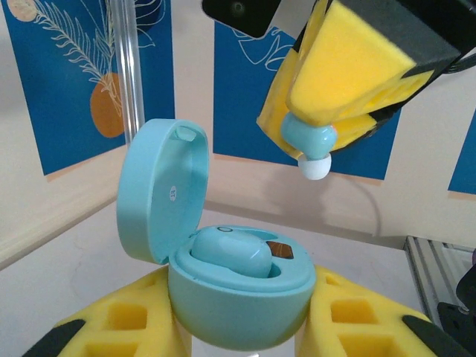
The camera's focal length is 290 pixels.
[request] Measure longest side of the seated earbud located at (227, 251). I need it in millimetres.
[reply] roughly 23 mm
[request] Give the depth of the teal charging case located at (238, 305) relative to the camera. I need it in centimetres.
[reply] roughly 7.0 cm
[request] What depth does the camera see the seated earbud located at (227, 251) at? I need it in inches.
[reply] roughly 3.1 in
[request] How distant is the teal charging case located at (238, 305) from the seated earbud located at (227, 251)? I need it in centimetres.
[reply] roughly 1.5 cm
